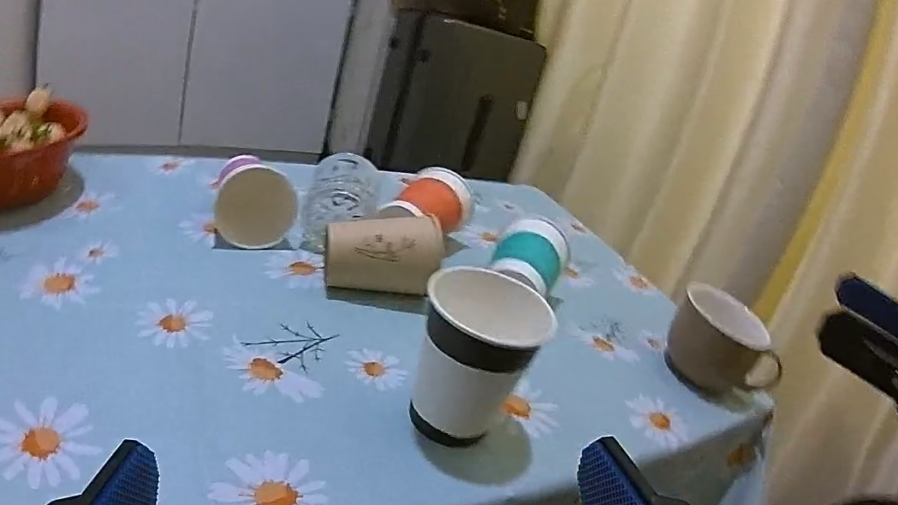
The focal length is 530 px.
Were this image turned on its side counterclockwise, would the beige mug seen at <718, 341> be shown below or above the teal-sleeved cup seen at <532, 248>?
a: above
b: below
a: above
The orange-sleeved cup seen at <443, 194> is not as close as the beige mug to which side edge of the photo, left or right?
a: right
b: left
a: right
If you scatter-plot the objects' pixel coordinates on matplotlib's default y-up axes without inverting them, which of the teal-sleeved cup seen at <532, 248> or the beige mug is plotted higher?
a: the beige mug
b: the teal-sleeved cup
a: the beige mug
